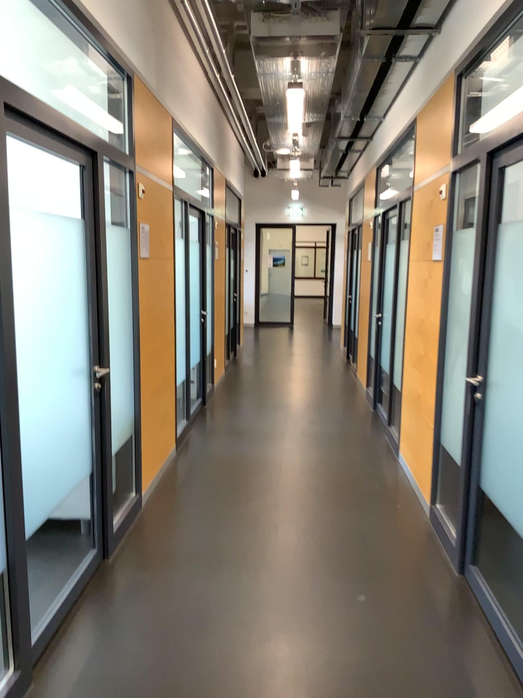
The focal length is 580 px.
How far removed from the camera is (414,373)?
13.1 feet

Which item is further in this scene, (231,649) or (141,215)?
(141,215)

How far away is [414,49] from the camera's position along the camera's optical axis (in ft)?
12.7

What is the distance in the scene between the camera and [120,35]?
314 centimetres

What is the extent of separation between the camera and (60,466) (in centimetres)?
336

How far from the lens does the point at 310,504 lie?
3.75 meters

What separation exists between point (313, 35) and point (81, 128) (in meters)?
2.30

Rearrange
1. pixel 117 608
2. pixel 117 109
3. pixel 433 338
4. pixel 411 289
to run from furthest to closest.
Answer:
pixel 411 289 > pixel 117 109 > pixel 433 338 > pixel 117 608

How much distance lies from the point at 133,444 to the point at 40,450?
567 millimetres

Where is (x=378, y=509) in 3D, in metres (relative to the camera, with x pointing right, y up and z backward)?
(0.75, -1.07, -3.68)

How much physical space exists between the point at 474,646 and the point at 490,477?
764mm

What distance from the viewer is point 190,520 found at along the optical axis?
138 inches

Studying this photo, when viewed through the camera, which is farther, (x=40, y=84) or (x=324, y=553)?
(x=40, y=84)

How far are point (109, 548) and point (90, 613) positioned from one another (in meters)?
0.52

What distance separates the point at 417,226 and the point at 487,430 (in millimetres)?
1655

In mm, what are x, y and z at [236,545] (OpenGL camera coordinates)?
(-129, -1126, -3199)

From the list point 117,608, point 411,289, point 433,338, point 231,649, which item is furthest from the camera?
point 411,289

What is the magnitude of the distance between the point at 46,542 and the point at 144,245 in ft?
6.02

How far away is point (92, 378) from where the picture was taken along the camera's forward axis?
2854 mm

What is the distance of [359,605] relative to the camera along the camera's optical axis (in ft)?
8.70

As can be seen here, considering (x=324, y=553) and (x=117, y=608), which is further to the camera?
(x=324, y=553)

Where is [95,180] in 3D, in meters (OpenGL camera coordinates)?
(-0.77, 0.75, -2.70)

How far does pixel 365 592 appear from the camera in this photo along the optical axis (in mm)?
2764
